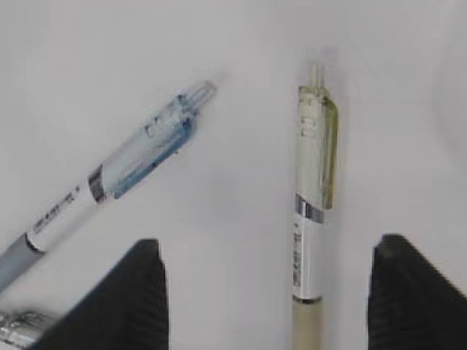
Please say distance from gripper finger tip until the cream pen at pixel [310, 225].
Approximately 12.4 centimetres.
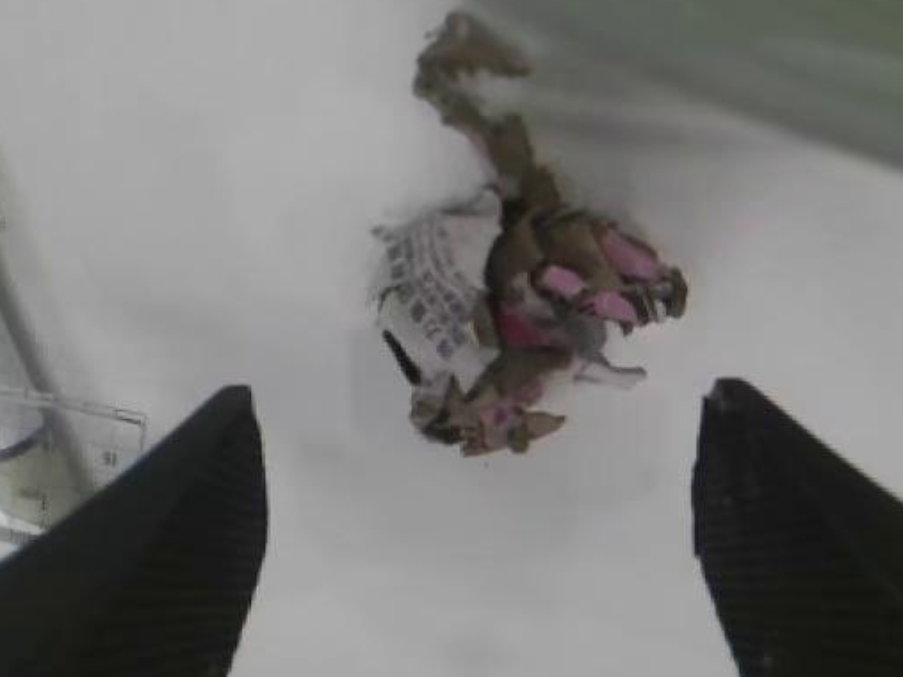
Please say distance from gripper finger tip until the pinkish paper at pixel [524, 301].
Approximately 1.8 centimetres.
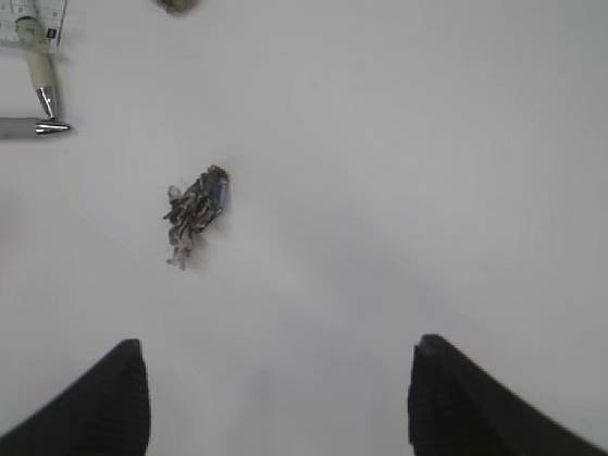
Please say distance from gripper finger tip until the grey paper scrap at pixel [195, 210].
Approximately 16.0 centimetres.
